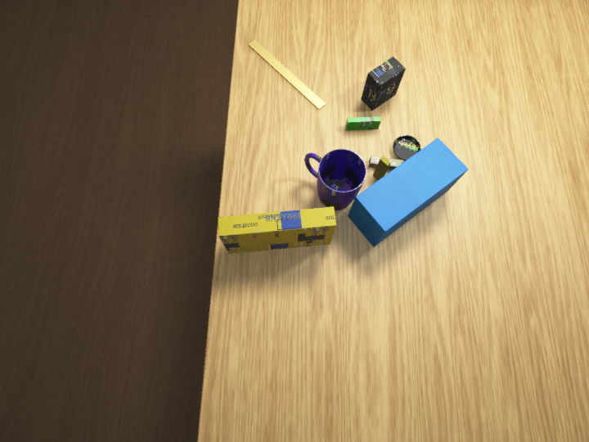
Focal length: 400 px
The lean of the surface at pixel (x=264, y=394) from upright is 90 degrees.
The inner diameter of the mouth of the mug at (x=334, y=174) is 85 millimeters.
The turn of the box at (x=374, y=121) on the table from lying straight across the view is 3 degrees.
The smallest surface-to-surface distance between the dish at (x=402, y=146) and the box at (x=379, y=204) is 13 millimeters.
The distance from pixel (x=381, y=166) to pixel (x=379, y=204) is 111 millimeters.
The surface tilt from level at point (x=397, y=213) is 0 degrees.
